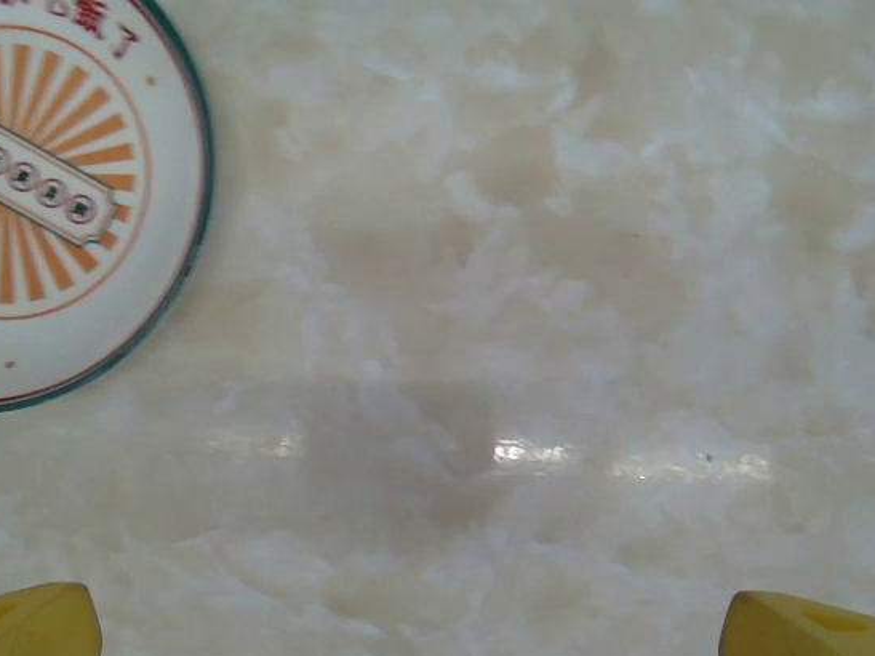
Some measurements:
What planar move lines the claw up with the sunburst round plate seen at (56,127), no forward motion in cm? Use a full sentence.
Depth aside, aligning with the sunburst round plate needs a move of 15.3 cm left and 5.5 cm up.
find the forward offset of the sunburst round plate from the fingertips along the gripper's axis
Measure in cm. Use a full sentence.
For the fingertips to be even with the sunburst round plate, the arm must advance 22.2 cm.
